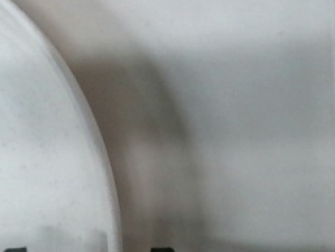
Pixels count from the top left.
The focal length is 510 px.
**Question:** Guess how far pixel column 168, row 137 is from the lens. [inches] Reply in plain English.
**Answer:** Pixel column 168, row 137 lies at roughly 6 inches from the camera.

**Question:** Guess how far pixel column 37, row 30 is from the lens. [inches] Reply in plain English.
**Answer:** Pixel column 37, row 30 lies at roughly 6 inches from the camera.

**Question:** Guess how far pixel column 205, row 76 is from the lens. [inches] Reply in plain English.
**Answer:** Pixel column 205, row 76 lies at roughly 6 inches from the camera.

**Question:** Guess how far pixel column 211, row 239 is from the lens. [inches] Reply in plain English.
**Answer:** Pixel column 211, row 239 lies at roughly 6 inches from the camera.

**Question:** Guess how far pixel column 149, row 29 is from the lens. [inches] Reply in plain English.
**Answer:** Pixel column 149, row 29 lies at roughly 6 inches from the camera.

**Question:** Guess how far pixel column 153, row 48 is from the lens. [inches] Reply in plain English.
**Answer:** Pixel column 153, row 48 lies at roughly 6 inches from the camera.

